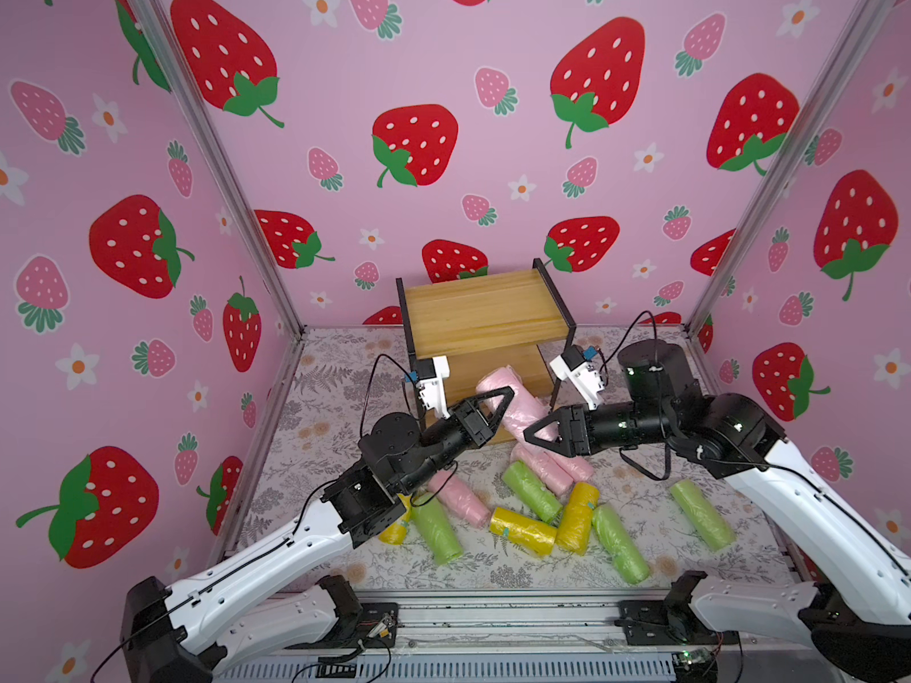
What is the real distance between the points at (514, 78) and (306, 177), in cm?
48.1
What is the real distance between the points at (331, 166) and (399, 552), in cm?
83.2
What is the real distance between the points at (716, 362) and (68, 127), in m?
1.409
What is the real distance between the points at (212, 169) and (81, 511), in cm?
67.6
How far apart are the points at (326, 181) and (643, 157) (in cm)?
70.2
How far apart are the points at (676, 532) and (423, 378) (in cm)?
65.5
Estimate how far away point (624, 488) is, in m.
0.923
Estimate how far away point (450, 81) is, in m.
0.794
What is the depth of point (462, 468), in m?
0.953
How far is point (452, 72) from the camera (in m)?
0.783
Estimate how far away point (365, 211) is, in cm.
98.5
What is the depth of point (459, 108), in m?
0.827
